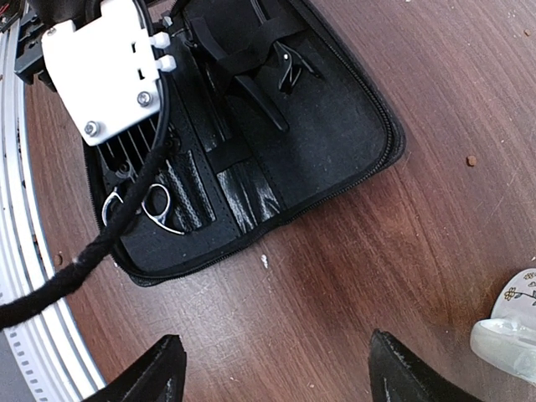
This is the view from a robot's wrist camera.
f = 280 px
Suppose each object is pasted where the other one was. Is the scissors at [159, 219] now to the right or left of the flower-printed mug? -> right
Suppose an object were set at the exact midpoint of the scissors and the flower-printed mug. Would it show up left of the scissors in the image? -> no
When painting this scene from back to front, would the flower-printed mug be painted after the scissors? -> yes
If pixel size alone were used to judge real size, would that method underestimate or overestimate the flower-printed mug relative to the scissors? -> overestimate
Taking image rows numbered from the bottom, is the row of the flower-printed mug minus the row of the scissors negative or positive? -> negative
